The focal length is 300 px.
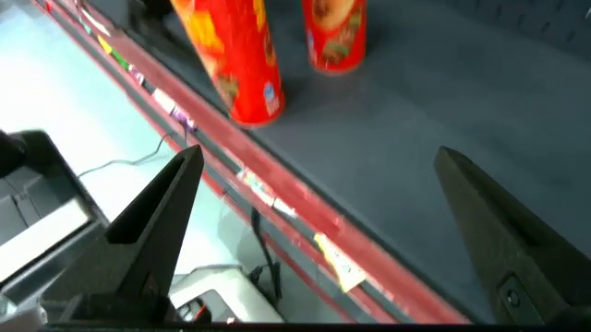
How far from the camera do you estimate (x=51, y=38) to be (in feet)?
6.53

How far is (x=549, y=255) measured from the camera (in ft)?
0.23

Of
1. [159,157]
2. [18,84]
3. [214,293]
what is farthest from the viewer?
[18,84]

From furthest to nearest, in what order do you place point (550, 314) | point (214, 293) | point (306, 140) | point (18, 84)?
point (18, 84) > point (214, 293) > point (306, 140) > point (550, 314)

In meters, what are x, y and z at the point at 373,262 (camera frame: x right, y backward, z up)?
(0.067, -0.256, -0.080)

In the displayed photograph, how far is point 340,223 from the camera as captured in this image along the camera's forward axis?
265mm

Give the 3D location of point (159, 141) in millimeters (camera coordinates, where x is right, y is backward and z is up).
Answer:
(-657, -1473, 130)

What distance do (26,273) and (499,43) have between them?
670mm

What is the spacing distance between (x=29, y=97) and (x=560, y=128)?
242.0cm

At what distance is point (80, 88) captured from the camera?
5.698 feet

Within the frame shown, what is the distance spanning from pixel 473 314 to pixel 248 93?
0.816 feet

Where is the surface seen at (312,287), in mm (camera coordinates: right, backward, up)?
(62, -1026, -403)

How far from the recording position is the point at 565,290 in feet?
0.21

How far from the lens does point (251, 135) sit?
325mm

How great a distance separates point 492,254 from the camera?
0.282ft

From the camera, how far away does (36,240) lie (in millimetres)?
440

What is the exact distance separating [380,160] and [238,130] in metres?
0.15

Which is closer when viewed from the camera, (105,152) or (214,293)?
(214,293)

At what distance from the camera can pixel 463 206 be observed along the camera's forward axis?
101 mm

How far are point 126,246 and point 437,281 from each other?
0.732ft

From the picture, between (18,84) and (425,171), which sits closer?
(425,171)

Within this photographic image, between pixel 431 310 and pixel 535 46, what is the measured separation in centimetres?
29.9
